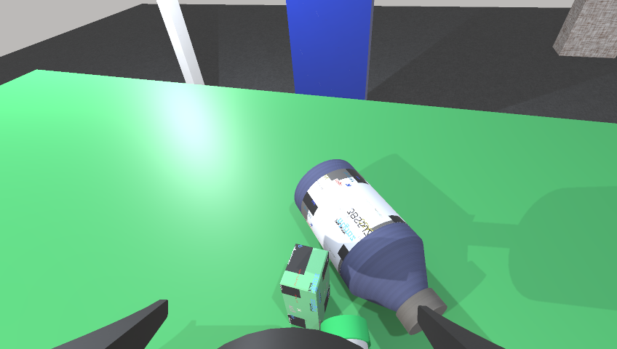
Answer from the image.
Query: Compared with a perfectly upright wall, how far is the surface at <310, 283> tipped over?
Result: Around 90 degrees.
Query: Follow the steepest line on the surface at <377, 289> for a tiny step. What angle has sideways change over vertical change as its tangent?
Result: Around 22 degrees.
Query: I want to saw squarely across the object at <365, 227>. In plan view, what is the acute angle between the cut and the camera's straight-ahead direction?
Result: Around 64 degrees.
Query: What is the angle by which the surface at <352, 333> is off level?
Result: Around 14 degrees.
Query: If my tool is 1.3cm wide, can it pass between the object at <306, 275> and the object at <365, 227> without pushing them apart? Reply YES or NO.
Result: NO.
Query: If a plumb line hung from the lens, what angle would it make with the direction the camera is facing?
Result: Around 48 degrees.
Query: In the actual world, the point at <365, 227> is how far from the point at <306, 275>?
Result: Around 5.3cm.
